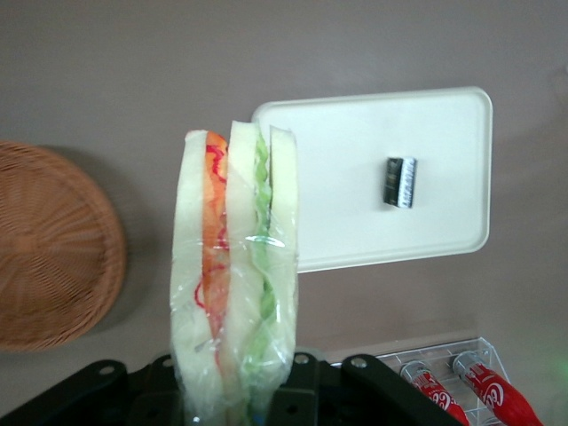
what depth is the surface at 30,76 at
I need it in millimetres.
approximately 475 mm
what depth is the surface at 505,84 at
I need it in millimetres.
approximately 545 mm
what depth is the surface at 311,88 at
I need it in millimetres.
approximately 517 mm
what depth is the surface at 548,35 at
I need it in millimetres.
approximately 538 mm
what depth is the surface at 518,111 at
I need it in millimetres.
approximately 555 mm
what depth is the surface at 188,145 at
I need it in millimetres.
approximately 125 mm
